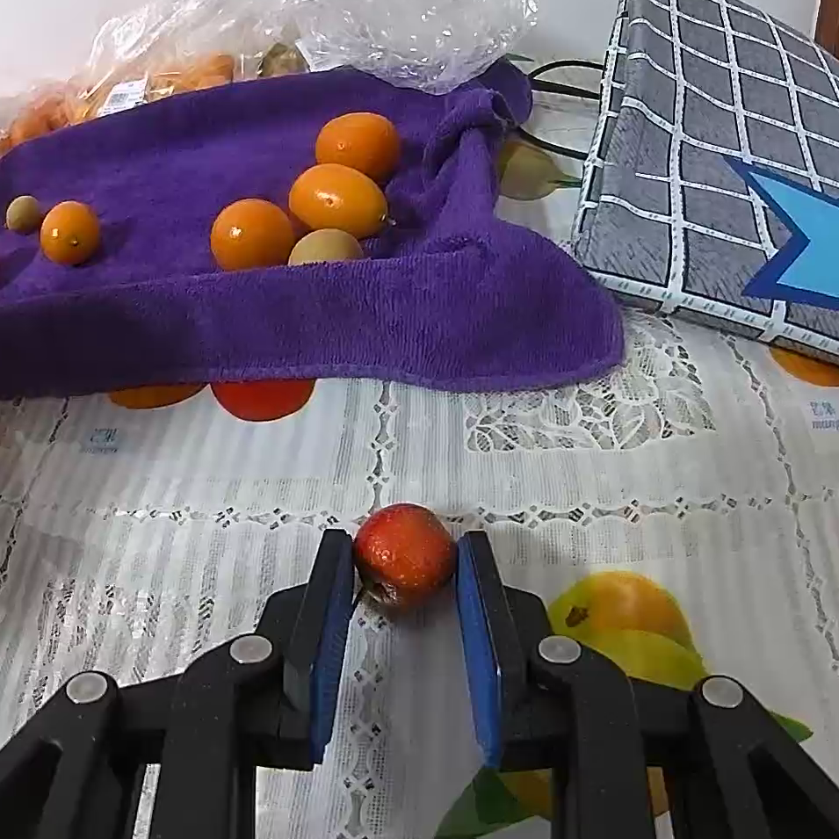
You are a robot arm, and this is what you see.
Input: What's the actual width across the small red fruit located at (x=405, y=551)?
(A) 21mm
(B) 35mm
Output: (A)
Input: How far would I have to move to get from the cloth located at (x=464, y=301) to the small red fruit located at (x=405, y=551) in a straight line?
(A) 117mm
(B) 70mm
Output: (B)
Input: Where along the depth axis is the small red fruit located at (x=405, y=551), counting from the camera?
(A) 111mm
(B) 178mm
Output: (A)
